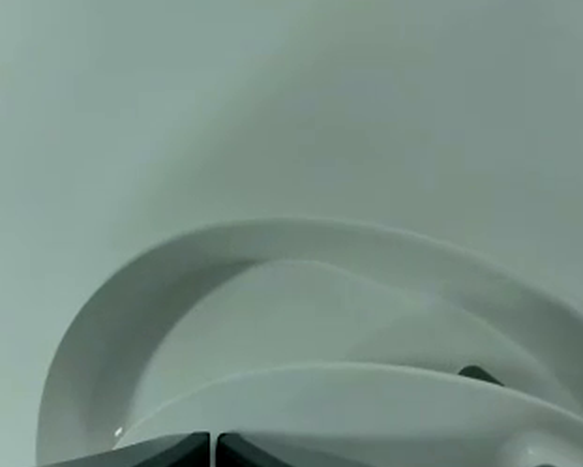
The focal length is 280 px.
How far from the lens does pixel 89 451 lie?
11.7cm

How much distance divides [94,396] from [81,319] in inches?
2.14

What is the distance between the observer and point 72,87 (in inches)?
7.09

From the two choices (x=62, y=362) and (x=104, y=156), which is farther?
(x=104, y=156)

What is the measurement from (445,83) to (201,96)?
149mm

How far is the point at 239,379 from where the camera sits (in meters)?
0.14

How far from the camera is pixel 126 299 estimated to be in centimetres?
14.0

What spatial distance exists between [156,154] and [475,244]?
185 millimetres

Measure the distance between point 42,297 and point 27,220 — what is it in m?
0.06

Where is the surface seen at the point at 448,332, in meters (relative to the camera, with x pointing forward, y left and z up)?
(0.135, -0.082, -0.046)

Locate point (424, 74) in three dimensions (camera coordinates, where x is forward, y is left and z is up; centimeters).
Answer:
(17.1, -8.4, 9.9)

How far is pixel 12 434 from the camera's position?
0.408 feet

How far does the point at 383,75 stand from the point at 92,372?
0.843 feet

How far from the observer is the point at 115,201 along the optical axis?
0.16 metres

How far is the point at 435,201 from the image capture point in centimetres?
14.6

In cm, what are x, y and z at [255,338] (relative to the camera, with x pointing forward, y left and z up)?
(14.3, 1.8, -5.5)

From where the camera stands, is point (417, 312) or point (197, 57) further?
point (197, 57)

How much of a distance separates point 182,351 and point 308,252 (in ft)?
0.30

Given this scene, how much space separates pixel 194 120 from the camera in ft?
0.57

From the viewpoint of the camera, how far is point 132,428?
4.95 inches
